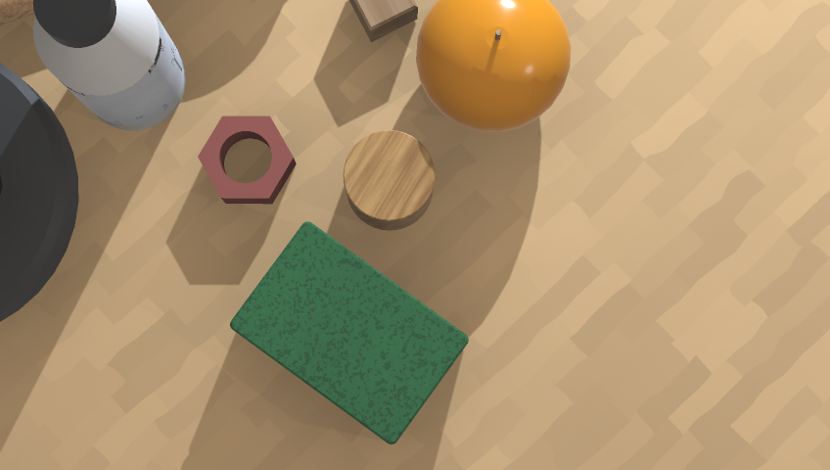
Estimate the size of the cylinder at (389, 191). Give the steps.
True size ≈ 4.6 cm
Edge pixels: (389, 130), (389, 229)
Size in the image = 229 - 130 = 99 px
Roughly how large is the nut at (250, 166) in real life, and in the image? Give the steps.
True size ≈ 4.7 cm
Edge pixels: (222, 116), (271, 203)
Size in the image = √((271 - 222)² + (203 - 116)²) = 100 px
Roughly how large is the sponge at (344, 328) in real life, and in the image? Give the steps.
True size ≈ 9.1 cm
Edge pixels: (267, 272), (431, 392)
Size in the image = √((431 - 267)² + (392 - 272)²) = 203 px
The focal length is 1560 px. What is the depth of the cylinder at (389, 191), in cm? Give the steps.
Depth = focal length × true size / size in the image = 1560 × 4.6 / 99 = 72.5 cm
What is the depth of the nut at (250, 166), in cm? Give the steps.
Depth = focal length × true size / size in the image = 1560 × 4.7 / 100 = 73.3 cm
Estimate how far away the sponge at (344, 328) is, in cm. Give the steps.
Depth = focal length × true size / size in the image = 1560 × 9.1 / 203 = 69.9 cm
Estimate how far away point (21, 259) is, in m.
0.703
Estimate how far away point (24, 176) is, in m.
0.707
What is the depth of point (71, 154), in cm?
73.5
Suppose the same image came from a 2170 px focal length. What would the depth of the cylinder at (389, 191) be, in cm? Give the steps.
Depth = focal length × true size / size in the image = 2170 × 4.6 / 99 = 100.8 cm
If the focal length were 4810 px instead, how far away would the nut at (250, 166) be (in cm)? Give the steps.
Depth = focal length × true size / size in the image = 4810 × 4.7 / 100 = 226.1 cm
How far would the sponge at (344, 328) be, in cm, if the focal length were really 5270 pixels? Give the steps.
Depth = focal length × true size / size in the image = 5270 × 9.1 / 203 = 236.2 cm
